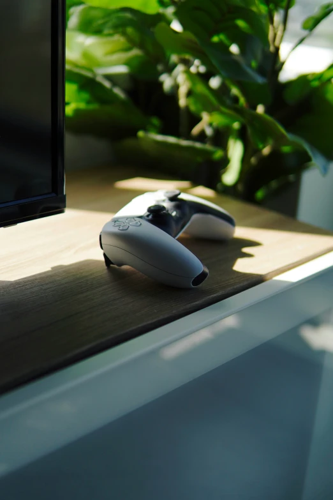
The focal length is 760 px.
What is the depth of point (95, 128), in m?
1.03
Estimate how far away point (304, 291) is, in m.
0.77
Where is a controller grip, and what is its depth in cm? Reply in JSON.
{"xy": [153, 254], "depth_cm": 71.4}
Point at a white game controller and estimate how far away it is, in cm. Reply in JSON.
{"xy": [161, 234], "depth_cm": 72.2}
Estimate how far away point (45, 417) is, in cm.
60.0
